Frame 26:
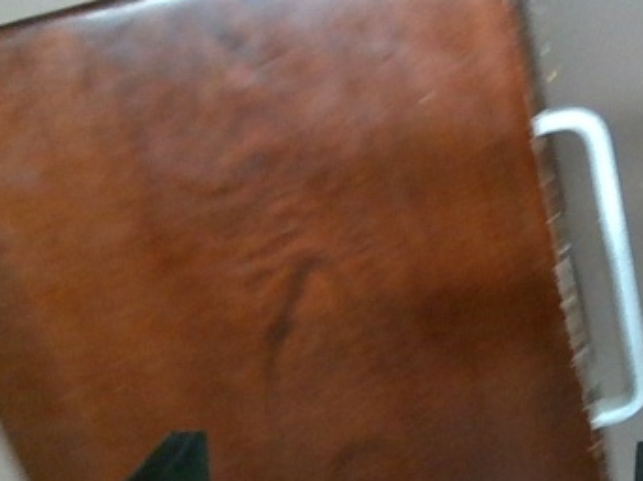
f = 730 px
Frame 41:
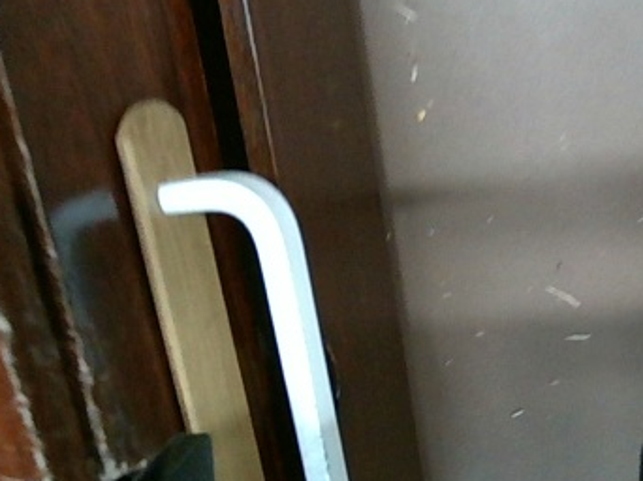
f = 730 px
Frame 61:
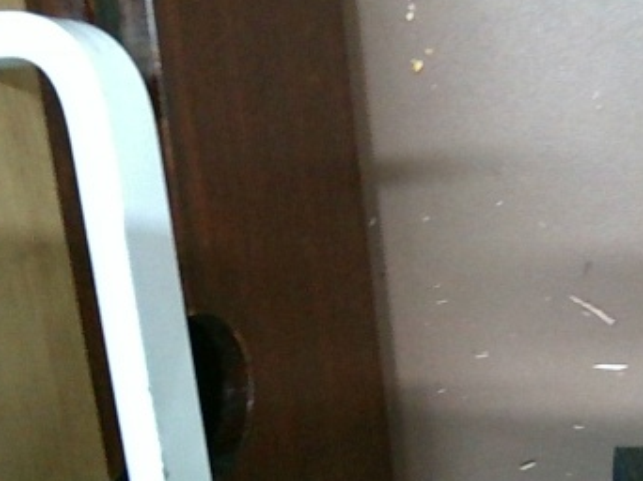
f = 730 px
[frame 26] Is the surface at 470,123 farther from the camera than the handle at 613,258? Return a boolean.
false
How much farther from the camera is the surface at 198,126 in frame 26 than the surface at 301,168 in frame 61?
7.0 cm
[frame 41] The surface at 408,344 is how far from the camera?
35.5 cm
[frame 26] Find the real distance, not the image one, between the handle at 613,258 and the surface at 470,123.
12.1 cm
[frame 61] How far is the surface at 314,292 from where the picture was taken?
22.3 cm
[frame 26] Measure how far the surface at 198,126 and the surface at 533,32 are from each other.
26.2 cm
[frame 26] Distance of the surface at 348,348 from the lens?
31.2 cm
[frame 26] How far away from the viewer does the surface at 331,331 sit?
31.0 cm
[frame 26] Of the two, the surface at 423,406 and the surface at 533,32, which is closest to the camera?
the surface at 423,406
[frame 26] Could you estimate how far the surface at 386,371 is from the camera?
31.4 cm
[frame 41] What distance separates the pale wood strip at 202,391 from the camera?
19.9 cm
